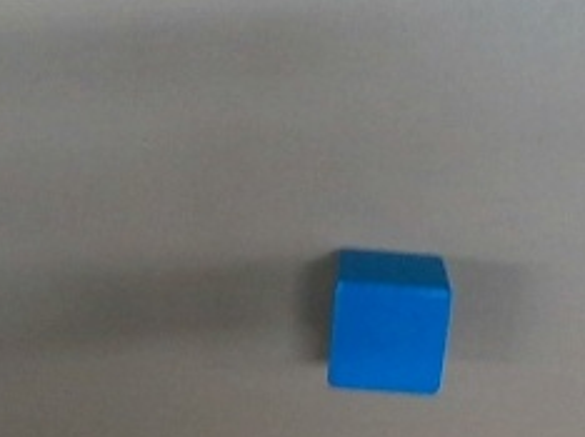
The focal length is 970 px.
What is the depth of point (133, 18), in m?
0.42
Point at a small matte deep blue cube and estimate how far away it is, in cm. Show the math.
Pixel: (396, 295)
Edge pixels: (385, 391), (396, 254)
Apparent size = sqrt((396 - 385)^2 + (391 - 254)^2) = 137 px
Physical size ≈ 6.2 cm
Depth = focal length * physical size / apparent size = 970 * 6.2 / 137 = 43.9 cm
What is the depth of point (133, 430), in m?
0.49
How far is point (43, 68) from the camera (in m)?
0.43
